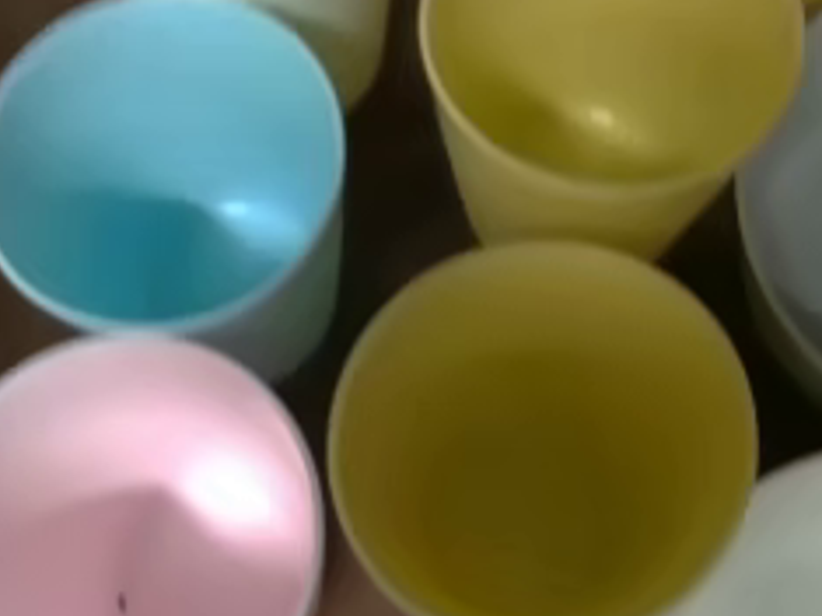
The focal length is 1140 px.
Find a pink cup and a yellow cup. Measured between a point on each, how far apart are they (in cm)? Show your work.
Pink cup: at (117, 561), depth ~ 28.6 cm
Yellow cup: at (543, 418), depth ~ 27.4 cm
Gap across the image ~ 11.1 cm
Depth gap = 28.6 - 27.4 = 1.2 cm
Total distance = sqrt(gap across the image**2 + depth gap**2) = sqrt(11.1**2 + 1.2**2) = 11.2 cm
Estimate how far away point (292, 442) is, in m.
0.209
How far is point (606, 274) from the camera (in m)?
0.216
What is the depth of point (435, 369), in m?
0.243
